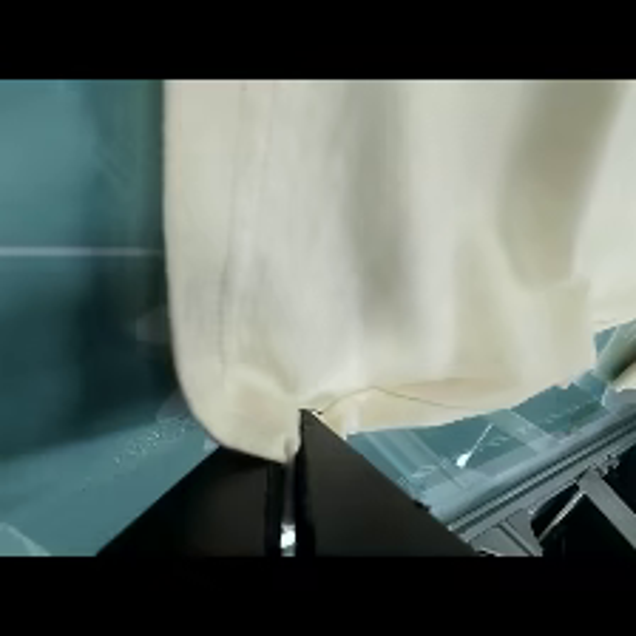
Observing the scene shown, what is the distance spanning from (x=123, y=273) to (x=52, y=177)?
0.077ft

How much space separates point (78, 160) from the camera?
0.339 feet

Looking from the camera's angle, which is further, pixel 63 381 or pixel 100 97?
pixel 63 381

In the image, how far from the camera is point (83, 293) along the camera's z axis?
0.118 m

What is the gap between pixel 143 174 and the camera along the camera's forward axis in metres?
0.112

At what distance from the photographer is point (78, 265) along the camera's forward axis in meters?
0.114

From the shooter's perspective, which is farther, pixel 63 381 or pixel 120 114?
pixel 63 381

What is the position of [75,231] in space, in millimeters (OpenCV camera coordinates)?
(-36, -16, 110)

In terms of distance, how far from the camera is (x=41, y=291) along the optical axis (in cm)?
11.3

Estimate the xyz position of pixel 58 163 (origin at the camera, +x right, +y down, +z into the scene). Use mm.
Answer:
(-35, -25, 101)

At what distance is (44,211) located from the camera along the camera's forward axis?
105 mm

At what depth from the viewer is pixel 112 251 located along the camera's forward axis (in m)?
0.117

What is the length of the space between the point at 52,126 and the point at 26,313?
0.032m

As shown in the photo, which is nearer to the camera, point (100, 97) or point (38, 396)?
point (100, 97)

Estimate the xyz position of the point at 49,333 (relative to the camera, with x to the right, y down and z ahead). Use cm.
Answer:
(-4.3, 0.1, 11.9)

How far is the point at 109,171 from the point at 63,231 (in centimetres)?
1.2

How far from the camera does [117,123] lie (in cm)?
10.4

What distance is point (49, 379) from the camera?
12.5 centimetres

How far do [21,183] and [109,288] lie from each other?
0.087 feet

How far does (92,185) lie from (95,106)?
0.50 inches
